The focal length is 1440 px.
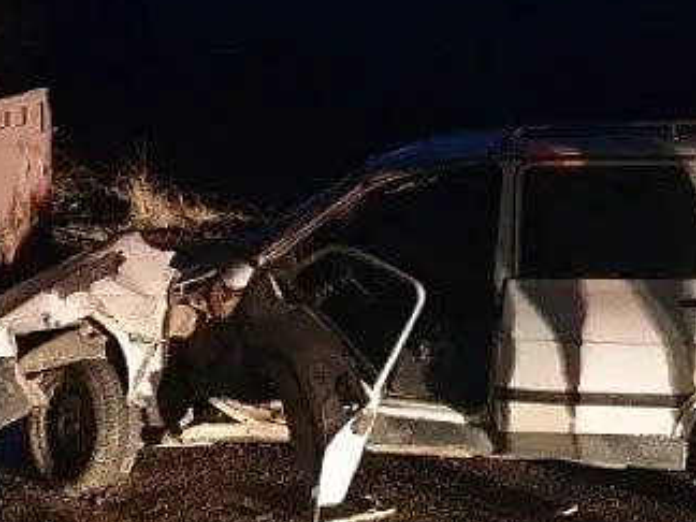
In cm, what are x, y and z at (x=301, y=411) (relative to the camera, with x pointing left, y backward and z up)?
(17, -545, -57)

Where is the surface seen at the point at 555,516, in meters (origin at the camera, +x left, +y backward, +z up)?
(-0.84, -5.83, -1.04)

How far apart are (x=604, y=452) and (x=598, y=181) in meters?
1.06

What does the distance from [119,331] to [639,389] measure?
6.96ft

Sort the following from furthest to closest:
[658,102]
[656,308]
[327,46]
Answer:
[327,46] → [658,102] → [656,308]

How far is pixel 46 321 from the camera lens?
236 inches

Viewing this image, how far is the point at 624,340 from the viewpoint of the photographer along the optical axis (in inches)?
213

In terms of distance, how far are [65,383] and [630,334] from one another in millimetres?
2433

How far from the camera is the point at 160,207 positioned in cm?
1393

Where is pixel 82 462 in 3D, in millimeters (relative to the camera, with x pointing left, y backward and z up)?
(1111, -6140, -848)

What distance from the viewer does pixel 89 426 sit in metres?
6.14

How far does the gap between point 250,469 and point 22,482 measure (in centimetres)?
99

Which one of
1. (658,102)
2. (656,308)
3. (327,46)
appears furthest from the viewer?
(327,46)

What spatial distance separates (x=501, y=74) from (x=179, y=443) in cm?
3688

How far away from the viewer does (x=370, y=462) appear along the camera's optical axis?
21.8 ft

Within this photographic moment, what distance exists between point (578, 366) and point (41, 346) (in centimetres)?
225

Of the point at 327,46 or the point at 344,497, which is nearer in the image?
the point at 344,497

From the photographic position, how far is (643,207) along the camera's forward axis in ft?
18.2

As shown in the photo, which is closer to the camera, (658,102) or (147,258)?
(147,258)

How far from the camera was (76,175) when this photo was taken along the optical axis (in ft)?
57.2

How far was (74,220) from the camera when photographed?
1465cm

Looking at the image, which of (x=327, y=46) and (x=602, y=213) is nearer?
(x=602, y=213)

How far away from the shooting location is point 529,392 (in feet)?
18.1
